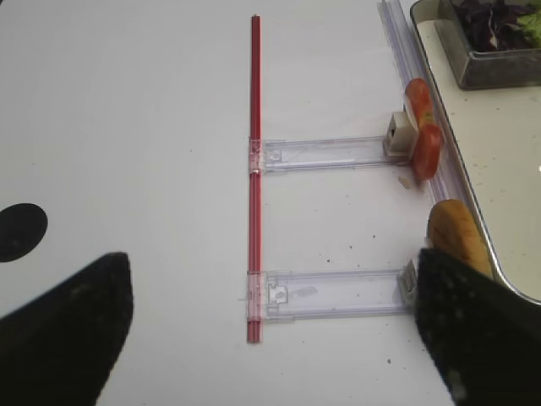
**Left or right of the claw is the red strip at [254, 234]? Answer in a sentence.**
With the gripper as reference, the red strip at [254, 234] sits to the left.

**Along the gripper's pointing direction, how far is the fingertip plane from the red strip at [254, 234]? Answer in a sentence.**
Along where the gripper points, the separation between its tips and the red strip at [254, 234] is 22.0cm.

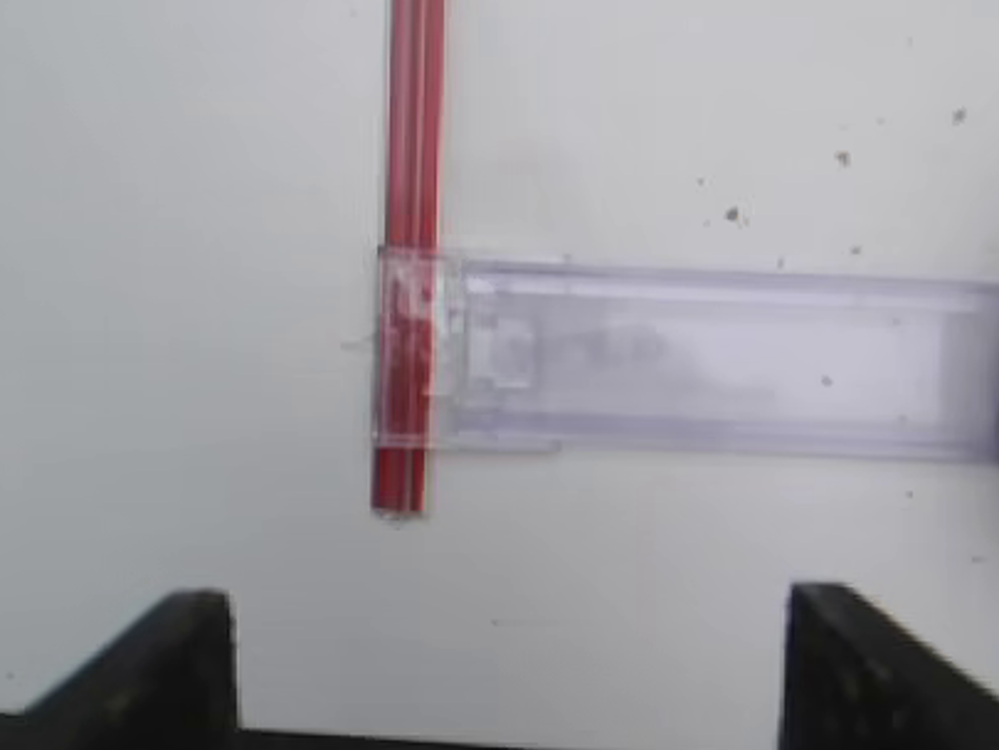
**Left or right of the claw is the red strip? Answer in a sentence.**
With the gripper as reference, the red strip sits to the left.

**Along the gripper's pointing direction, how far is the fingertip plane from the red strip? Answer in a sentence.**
Along where the gripper points, the separation between its tips and the red strip is 11.7cm.

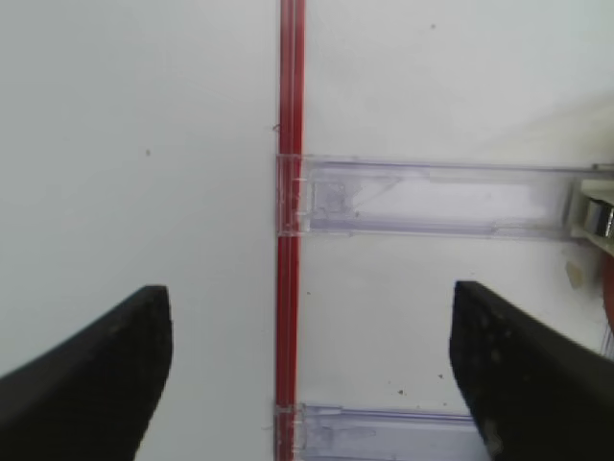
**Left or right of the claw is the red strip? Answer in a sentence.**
With the gripper as reference, the red strip sits to the left.

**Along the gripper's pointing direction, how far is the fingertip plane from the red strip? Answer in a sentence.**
Along where the gripper points, the separation between its tips and the red strip is 10.1cm.

